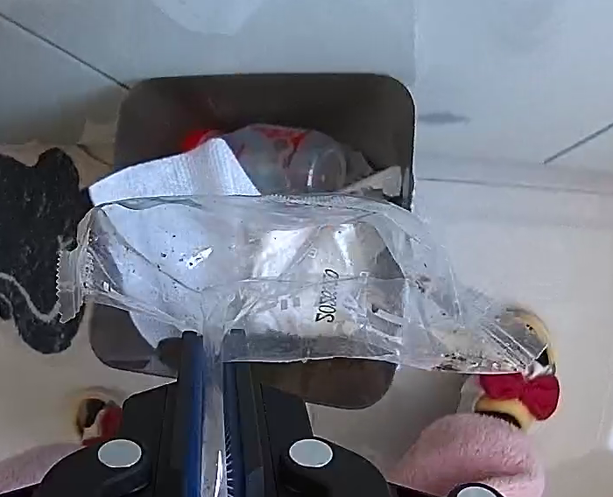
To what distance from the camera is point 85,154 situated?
732mm

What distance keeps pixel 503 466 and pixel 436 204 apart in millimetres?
332

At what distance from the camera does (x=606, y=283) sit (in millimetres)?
644

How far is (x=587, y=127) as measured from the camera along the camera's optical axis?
0.393 m

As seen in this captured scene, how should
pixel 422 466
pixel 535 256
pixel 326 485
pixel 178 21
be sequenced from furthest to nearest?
pixel 535 256, pixel 422 466, pixel 178 21, pixel 326 485

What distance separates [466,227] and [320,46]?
448 millimetres

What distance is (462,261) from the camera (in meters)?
0.669

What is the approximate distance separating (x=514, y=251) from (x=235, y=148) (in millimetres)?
432

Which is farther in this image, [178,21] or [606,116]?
[606,116]

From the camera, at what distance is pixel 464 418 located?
53.6 centimetres

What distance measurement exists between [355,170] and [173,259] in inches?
9.10

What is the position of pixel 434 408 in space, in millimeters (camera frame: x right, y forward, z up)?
(173, 675, -207)

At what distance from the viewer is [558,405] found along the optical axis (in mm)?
652

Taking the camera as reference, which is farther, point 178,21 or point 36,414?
point 36,414

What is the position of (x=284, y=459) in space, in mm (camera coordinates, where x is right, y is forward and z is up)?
(-2, 78, -32)

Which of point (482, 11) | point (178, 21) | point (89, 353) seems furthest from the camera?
point (89, 353)

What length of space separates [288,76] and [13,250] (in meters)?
0.623

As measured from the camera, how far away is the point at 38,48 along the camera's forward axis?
279 mm

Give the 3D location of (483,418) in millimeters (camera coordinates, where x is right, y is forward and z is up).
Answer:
(191, 530, -177)

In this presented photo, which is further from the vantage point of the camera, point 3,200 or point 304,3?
point 3,200

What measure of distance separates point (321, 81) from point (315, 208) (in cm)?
22.3

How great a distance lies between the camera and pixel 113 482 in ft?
0.224

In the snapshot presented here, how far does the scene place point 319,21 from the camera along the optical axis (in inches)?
9.41
